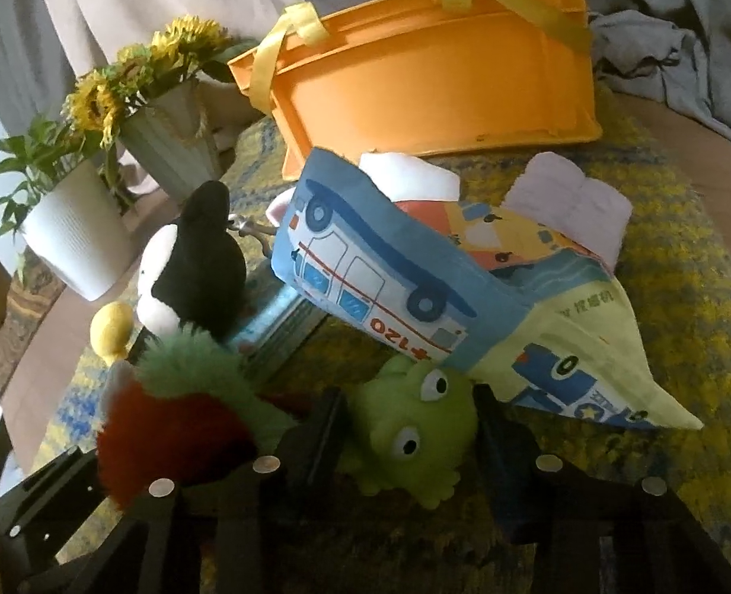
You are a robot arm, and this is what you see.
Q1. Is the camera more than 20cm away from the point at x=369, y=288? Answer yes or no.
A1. No.

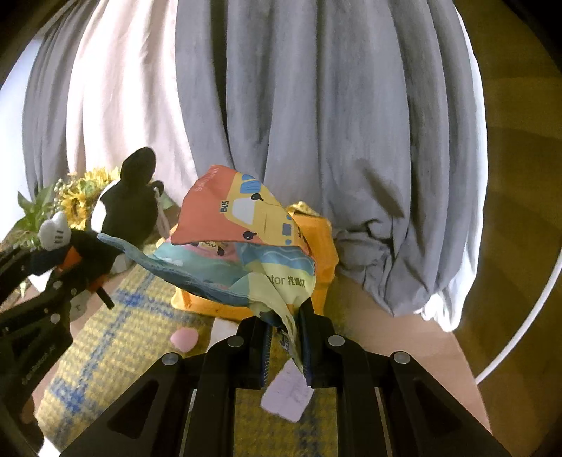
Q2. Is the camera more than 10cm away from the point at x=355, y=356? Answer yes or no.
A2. No.

